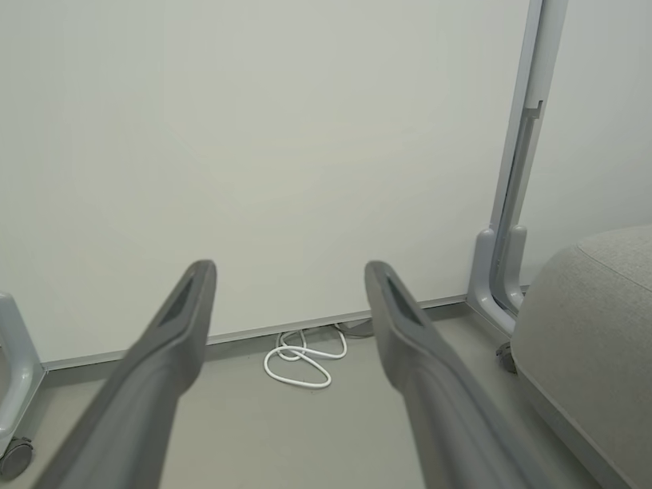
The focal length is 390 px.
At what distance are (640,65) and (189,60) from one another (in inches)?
33.85

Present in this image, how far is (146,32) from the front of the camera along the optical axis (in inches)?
21.43

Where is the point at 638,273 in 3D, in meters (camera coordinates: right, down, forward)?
(0.391, 0.037, 0.500)

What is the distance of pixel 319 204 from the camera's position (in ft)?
2.409

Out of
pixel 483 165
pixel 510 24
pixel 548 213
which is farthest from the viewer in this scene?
pixel 548 213

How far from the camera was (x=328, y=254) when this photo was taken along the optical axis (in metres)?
0.787

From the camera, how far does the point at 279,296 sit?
31.45 inches

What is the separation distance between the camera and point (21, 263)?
63.1 centimetres

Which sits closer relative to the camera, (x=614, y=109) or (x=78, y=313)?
(x=78, y=313)

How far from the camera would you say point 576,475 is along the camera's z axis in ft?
2.007

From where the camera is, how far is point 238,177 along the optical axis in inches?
26.44

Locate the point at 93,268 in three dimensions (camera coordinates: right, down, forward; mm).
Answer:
(-414, 42, 669)

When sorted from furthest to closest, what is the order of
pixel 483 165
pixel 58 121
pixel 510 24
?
pixel 483 165
pixel 510 24
pixel 58 121

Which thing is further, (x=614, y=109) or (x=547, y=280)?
(x=614, y=109)

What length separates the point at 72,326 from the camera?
0.703m

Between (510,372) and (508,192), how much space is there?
1.238 ft

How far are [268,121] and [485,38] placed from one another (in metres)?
0.404

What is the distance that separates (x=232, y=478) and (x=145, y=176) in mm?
506

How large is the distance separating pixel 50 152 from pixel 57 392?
493mm

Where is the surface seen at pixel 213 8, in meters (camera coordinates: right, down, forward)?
(-0.164, -0.346, 0.556)

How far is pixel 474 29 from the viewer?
0.675 metres

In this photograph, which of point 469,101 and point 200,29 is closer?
point 200,29

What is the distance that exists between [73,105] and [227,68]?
23.7cm
